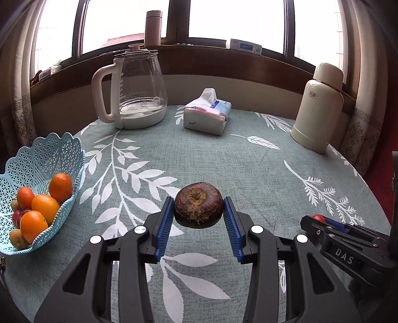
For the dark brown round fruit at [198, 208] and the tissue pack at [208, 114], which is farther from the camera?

tissue pack

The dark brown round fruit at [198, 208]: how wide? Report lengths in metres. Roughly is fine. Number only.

0.04

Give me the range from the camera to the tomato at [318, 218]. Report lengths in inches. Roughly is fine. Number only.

5

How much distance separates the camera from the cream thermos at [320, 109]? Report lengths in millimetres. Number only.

272

